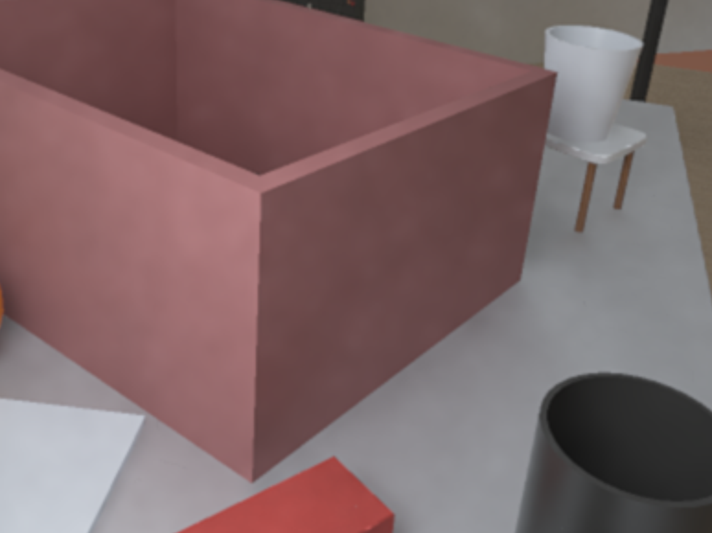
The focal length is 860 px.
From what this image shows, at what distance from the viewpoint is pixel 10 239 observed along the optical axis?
543 mm

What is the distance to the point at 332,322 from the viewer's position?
47.1cm

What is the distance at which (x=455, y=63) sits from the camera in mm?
626

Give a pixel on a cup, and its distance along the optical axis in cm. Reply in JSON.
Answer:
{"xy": [587, 79], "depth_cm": 70.5}

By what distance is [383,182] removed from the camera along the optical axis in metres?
0.46

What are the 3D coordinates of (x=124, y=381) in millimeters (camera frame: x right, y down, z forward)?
(-137, 67, 513)

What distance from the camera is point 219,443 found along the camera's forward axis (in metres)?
0.47

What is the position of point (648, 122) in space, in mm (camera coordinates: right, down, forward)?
(362, -180, 1046)

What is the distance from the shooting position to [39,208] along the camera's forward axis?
507 millimetres

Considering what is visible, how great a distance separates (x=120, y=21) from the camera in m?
0.75

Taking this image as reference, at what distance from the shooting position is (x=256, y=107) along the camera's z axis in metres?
0.77

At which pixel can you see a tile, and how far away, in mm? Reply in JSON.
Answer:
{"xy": [15, 480], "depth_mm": 447}
